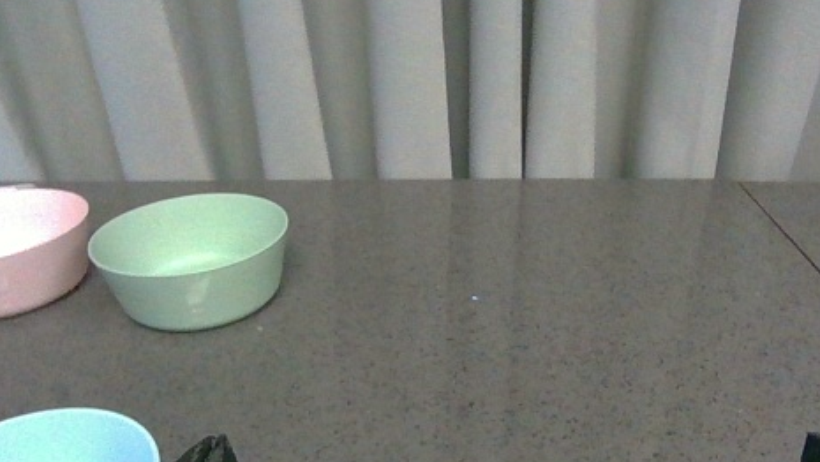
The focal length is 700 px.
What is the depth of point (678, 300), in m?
0.45
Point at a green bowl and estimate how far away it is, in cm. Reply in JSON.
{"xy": [161, 261], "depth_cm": 47.8}
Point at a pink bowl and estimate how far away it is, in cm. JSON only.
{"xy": [23, 265], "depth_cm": 41.7}
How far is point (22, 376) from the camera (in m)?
0.38
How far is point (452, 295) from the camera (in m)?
0.45
